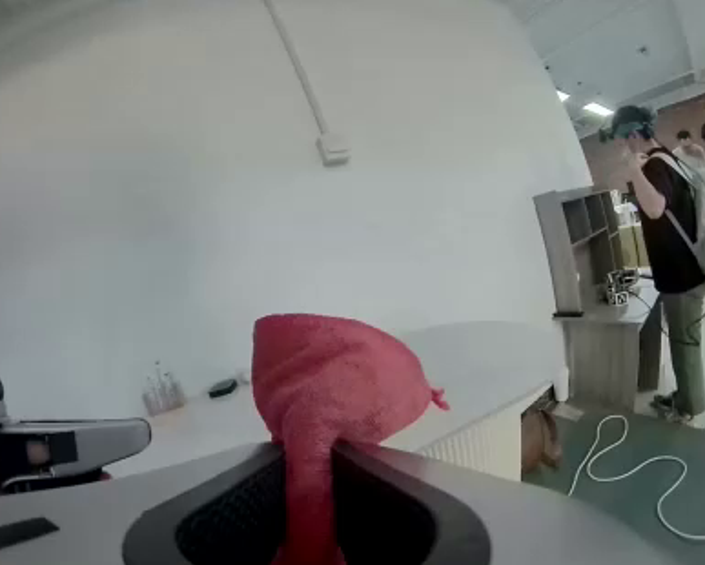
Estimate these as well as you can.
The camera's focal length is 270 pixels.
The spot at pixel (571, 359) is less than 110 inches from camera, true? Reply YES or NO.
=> YES
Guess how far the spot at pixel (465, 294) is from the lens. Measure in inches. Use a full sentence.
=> The spot at pixel (465, 294) is at a depth of 39.4 inches.
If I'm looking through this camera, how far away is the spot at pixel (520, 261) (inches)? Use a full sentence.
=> The estimated depth of the spot at pixel (520, 261) from the camera is 44.8 inches.
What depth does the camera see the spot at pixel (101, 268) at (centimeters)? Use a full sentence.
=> The spot at pixel (101, 268) sits 57.5 centimeters from the camera.
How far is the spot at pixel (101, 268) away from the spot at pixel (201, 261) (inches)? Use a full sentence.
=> Going straight from the spot at pixel (101, 268) to the spot at pixel (201, 261) covers 11.4 inches.
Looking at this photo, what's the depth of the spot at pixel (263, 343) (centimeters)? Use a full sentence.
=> The estimated depth of the spot at pixel (263, 343) from the camera is 11.8 centimeters.
